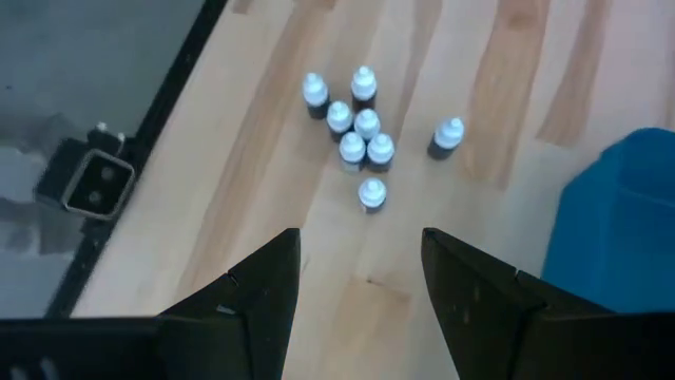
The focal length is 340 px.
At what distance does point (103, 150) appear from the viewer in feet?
0.794

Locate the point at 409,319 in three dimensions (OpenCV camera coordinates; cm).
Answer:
(5.1, 8.8, 23.4)

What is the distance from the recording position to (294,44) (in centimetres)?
29.6

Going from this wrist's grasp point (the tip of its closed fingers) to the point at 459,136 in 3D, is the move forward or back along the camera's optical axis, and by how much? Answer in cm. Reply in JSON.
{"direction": "forward", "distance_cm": 11.5}

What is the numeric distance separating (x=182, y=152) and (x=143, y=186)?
41 millimetres

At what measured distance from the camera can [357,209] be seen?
0.256 m

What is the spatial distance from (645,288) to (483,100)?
0.168 meters

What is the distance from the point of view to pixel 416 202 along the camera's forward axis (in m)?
0.253

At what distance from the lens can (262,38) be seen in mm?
300

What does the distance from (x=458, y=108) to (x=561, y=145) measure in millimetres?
80

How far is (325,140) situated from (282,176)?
0.044m

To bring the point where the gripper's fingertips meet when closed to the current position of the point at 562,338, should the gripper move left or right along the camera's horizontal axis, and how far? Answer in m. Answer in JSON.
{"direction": "right", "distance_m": 0.024}

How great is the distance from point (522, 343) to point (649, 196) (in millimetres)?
258

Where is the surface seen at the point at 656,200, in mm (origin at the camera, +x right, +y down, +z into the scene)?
(223, 7, 237)

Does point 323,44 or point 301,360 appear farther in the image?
point 323,44

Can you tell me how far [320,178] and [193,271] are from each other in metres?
0.117

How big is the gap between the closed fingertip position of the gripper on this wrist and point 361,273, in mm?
141

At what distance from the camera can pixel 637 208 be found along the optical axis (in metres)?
0.237

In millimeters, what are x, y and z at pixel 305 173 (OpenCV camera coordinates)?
(-23, -12, 266)

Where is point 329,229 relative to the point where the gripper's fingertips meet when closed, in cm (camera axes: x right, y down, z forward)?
(-1.5, 1.1, 14.4)

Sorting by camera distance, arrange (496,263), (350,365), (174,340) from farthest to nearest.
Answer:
1. (350,365)
2. (496,263)
3. (174,340)

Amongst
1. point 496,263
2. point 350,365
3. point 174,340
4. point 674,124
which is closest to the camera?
point 174,340

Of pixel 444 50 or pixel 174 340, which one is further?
pixel 444 50

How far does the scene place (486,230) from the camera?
0.244m

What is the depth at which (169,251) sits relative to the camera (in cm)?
25.9

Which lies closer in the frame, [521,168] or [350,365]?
[350,365]

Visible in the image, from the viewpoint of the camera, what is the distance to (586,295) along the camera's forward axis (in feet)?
0.557
